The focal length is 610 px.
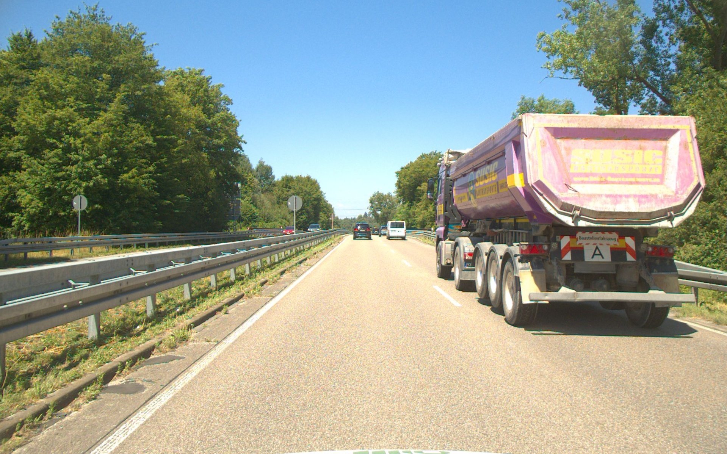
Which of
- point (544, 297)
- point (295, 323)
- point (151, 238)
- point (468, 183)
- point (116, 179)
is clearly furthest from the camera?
point (151, 238)

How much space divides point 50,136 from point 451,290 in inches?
1201

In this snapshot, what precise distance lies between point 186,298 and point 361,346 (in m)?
4.88

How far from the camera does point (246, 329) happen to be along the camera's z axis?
353 inches

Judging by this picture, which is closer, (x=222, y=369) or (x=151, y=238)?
(x=222, y=369)

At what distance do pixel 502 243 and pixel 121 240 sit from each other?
32.3 m

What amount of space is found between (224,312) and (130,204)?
104 ft

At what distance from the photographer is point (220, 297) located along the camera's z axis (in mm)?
11450

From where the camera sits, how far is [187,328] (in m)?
8.36

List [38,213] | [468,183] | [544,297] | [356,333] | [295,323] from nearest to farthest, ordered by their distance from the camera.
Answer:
[544,297]
[356,333]
[295,323]
[468,183]
[38,213]

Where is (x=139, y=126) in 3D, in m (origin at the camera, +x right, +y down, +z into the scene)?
(-15.14, -6.46, 41.52)

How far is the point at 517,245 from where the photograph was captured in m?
11.2

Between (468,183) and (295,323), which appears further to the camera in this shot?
(468,183)

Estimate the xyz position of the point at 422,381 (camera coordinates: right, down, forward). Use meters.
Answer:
(0.59, 1.46, 6.09)

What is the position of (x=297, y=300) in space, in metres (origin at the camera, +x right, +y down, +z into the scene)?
(-1.34, 1.43, 12.56)

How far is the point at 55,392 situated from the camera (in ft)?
16.7

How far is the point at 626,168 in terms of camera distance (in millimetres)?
7583

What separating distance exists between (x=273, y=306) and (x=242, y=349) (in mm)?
4067

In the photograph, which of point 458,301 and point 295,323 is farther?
point 458,301

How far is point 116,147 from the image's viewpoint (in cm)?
3890

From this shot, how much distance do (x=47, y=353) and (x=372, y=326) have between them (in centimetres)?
449

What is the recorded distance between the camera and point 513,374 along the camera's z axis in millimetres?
6432

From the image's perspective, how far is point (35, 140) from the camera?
119 ft
